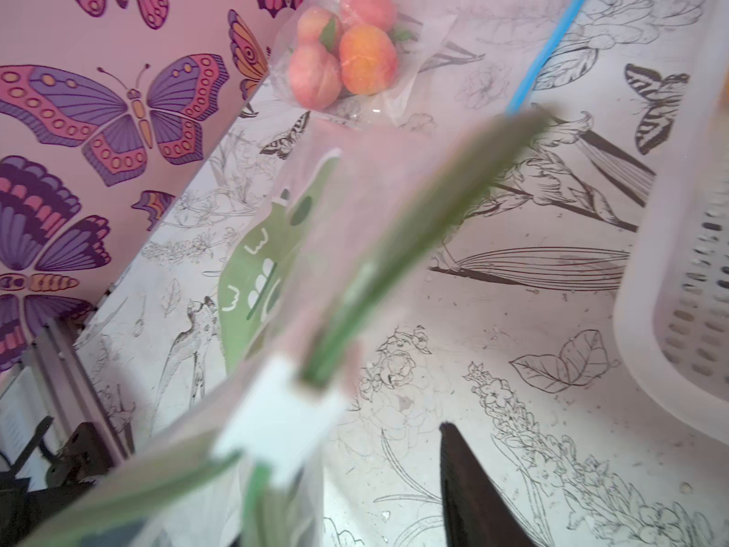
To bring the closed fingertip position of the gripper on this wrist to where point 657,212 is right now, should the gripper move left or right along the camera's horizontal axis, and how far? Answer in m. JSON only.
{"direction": "right", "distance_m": 0.136}

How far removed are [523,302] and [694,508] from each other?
0.14 meters

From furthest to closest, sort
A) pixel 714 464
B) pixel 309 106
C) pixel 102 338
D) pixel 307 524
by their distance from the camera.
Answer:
pixel 102 338 > pixel 309 106 > pixel 714 464 > pixel 307 524

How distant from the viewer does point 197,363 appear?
1.190 ft

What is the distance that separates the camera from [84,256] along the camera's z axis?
1.662 feet

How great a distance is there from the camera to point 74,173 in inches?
18.00

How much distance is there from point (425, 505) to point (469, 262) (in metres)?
0.18

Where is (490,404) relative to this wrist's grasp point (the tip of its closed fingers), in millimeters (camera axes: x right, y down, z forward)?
(91, 44, 137)

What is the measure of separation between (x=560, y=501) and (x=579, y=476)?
1.9 centimetres

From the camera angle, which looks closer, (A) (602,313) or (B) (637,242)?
(B) (637,242)

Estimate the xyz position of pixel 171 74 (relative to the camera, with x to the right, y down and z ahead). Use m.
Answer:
(-0.299, -0.289, 0.491)

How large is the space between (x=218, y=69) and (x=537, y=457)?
26.18 inches

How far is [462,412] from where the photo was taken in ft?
0.78

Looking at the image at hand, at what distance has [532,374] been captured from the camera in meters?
0.23

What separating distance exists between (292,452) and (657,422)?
0.23 metres

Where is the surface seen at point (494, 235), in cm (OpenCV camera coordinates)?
(11.9, -3.3, 27.4)

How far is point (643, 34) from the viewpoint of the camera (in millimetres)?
282

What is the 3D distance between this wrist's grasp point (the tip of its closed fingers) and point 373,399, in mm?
181

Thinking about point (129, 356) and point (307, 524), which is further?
point (129, 356)

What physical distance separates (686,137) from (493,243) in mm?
140

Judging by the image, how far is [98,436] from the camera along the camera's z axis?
14.91 inches

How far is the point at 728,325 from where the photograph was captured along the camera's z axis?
0.616 ft

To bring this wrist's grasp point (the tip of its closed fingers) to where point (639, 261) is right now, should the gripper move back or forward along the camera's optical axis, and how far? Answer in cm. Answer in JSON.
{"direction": "forward", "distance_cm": 4.2}

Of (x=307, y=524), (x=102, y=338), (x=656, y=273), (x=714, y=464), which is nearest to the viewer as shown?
(x=307, y=524)

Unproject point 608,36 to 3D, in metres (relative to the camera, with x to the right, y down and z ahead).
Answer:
(0.249, -0.224, 0.295)

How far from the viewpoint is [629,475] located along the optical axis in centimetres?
18.9
